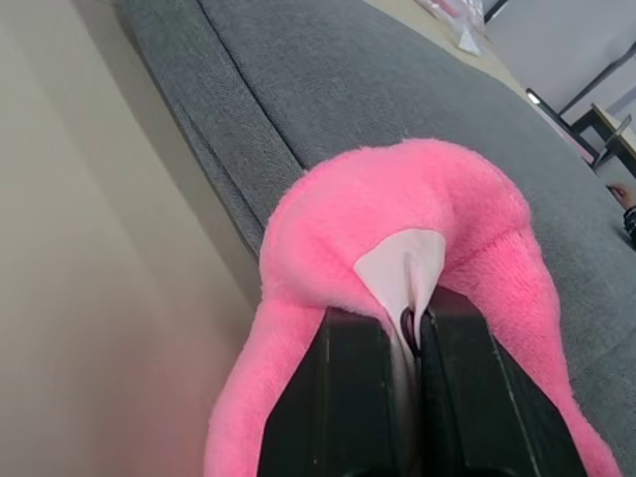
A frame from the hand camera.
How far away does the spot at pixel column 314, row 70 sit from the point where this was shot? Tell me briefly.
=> Estimated at 178 millimeters.
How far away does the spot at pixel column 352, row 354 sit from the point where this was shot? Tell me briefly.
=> Estimated at 69 millimeters.
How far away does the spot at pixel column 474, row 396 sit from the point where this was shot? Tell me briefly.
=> Estimated at 62 millimeters.
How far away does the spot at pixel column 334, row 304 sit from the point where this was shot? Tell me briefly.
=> Estimated at 82 millimeters.
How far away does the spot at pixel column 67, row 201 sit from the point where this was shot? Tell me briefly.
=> Estimated at 147 millimeters.
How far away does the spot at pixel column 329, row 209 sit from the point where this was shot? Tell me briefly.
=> Estimated at 88 millimeters.
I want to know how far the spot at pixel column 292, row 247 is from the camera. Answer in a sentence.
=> I'd say 87 millimeters.
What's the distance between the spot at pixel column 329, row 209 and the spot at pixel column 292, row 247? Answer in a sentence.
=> I'd say 8 millimeters.
